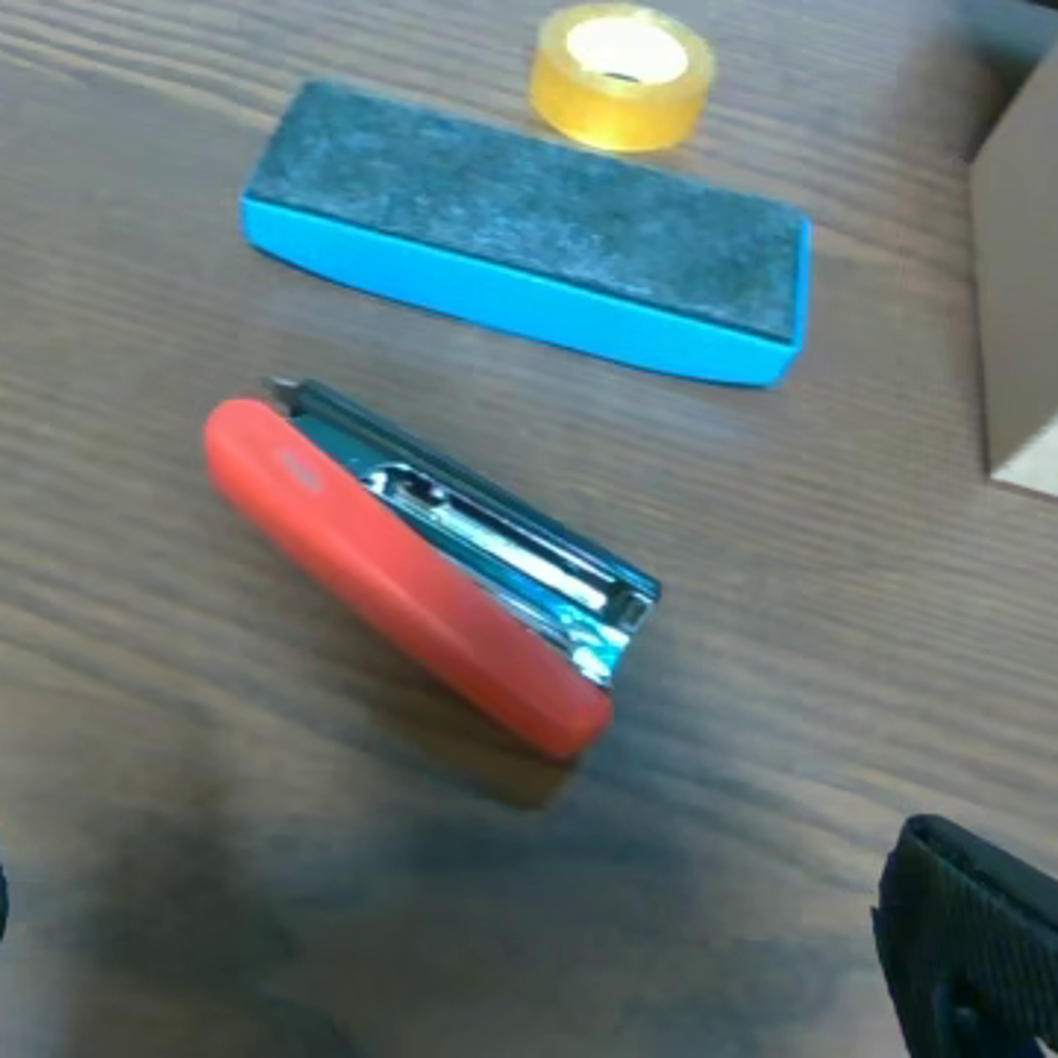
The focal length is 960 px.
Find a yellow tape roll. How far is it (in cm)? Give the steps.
Position in the image: (624, 63)
Endpoints: (537, 50), (699, 103)
Span in pixels = sqrt((699 - 537)^2 + (103 - 50)^2) = 170 px
Physical span ≈ 5.3 cm
Distance from the camera = focal length * physical span / span in pixels = 960 * 5.3 / 170 = 29.9 cm
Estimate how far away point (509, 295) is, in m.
0.24
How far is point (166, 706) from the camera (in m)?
0.19
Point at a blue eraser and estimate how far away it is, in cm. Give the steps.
Position in the image: (533, 236)
Endpoints: (260, 164), (802, 310)
Span in pixels = sqrt((802 - 260)^2 + (310 - 164)^2) = 561 px
Physical span ≈ 14.2 cm
Distance from the camera = focal length * physical span / span in pixels = 960 * 14.2 / 561 = 24.3 cm
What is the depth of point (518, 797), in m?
0.19
